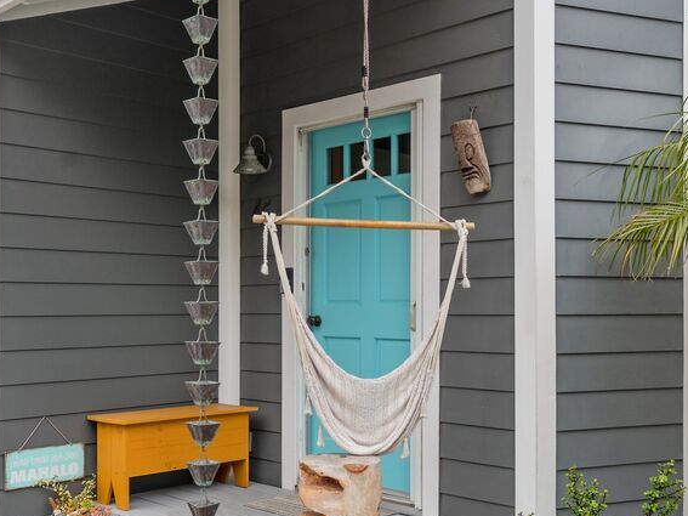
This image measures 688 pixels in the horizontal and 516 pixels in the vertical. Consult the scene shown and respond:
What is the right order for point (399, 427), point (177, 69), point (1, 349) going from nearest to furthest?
point (399, 427), point (1, 349), point (177, 69)

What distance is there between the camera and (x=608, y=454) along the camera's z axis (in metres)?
3.15

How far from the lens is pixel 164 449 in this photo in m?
3.81

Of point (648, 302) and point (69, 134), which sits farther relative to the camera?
point (69, 134)

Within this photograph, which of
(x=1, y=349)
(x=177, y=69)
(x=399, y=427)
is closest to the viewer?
(x=399, y=427)

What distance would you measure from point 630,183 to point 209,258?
2.11 metres

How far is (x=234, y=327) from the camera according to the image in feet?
14.1

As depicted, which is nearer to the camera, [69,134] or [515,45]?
[515,45]

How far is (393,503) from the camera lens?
3.57 metres

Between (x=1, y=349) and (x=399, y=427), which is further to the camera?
(x=1, y=349)

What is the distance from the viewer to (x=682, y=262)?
337 centimetres

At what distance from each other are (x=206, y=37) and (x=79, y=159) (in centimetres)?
169

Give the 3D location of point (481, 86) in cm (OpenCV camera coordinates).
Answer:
(53, -66, 330)

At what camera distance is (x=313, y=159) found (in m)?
4.09

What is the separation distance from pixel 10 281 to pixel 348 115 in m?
1.70

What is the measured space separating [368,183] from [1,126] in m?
1.67

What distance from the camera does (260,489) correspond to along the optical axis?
4.00 meters

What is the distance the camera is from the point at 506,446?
10.2 ft

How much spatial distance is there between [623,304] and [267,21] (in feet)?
7.47

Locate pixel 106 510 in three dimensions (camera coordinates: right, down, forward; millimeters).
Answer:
(-1074, 1139, 3615)

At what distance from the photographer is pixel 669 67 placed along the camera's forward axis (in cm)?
343

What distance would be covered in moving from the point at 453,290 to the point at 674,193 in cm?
89

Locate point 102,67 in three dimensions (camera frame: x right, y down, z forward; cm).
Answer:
(-118, -92, 403)
